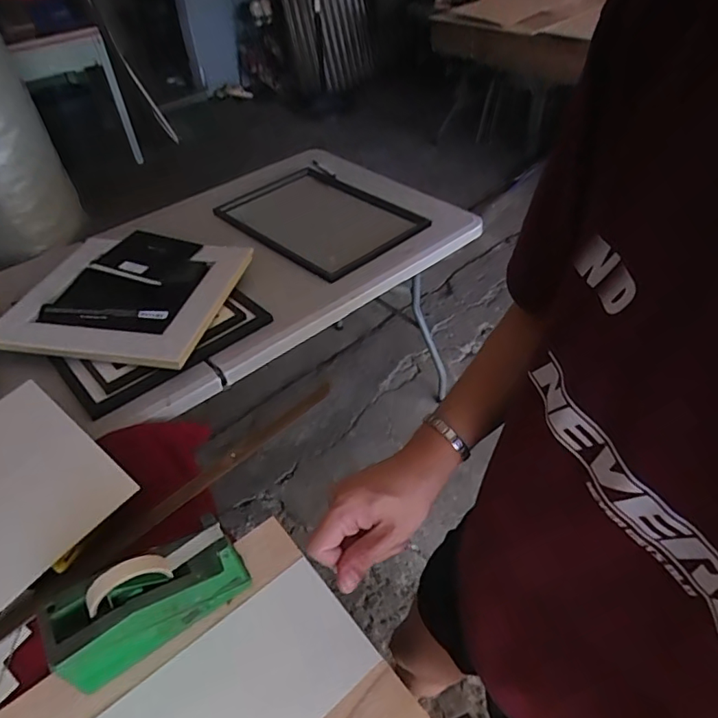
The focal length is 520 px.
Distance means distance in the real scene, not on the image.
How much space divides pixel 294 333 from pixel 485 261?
1669mm

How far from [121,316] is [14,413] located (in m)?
0.25

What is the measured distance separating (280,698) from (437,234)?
102.4 centimetres

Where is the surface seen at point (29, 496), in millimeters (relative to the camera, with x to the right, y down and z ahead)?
(-602, 252, 946)

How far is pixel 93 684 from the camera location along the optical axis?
56.2 cm

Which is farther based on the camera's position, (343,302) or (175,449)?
(343,302)

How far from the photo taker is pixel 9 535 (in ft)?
3.04

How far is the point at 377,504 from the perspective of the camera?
1.332 feet

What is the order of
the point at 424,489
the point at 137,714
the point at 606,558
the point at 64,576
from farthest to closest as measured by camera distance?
the point at 64,576 > the point at 137,714 > the point at 424,489 > the point at 606,558

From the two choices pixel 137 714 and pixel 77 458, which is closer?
pixel 137 714

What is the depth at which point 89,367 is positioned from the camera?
0.95 metres

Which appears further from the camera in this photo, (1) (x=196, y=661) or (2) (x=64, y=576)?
(2) (x=64, y=576)

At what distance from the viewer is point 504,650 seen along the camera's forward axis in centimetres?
43.8

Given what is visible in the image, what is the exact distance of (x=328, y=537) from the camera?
39.8 centimetres

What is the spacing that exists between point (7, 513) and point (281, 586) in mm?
609

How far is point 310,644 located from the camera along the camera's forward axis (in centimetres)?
58.8

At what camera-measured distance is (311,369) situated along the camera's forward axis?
198.8 centimetres

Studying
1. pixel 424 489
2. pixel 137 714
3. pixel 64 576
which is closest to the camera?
pixel 424 489

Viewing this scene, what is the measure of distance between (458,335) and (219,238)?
1.08 meters

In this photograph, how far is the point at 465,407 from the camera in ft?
1.49

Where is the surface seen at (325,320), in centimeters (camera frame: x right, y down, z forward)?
(-7.1, -7.9, 107.4)

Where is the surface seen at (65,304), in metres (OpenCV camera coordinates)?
(-0.582, -0.108, 1.026)

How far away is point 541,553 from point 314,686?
0.34m
